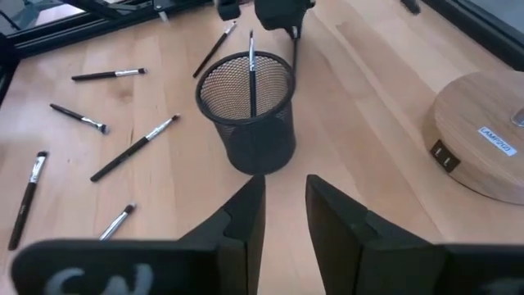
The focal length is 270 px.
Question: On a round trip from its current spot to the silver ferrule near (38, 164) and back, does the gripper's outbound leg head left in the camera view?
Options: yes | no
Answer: yes

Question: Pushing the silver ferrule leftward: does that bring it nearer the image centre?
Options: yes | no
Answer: no

